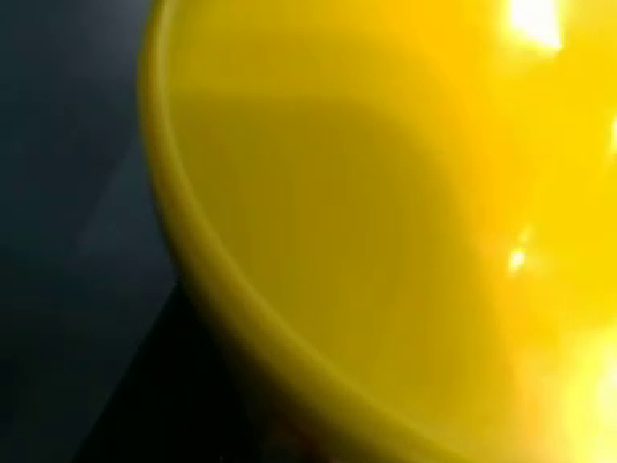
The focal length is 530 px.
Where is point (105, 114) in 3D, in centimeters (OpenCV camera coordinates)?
(-11.2, -6.4, 29.6)

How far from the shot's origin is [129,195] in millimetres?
274

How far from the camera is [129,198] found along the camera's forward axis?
0.894 feet

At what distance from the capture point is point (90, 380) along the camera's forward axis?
0.741 feet

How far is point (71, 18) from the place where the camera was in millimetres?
329

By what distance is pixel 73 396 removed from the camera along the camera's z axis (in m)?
0.22

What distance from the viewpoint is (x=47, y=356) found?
8.96 inches

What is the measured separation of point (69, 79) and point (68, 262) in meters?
0.12

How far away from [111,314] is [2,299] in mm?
47

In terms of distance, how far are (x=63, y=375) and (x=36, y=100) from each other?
0.16 meters

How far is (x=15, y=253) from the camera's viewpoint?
0.25m

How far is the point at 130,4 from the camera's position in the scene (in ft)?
1.13

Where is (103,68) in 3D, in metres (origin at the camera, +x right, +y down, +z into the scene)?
(-0.120, -0.095, 0.313)

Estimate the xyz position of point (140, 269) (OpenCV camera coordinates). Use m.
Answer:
(-0.080, 0.018, 0.254)

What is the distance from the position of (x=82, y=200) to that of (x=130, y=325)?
0.238 ft

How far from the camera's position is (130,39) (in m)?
0.33
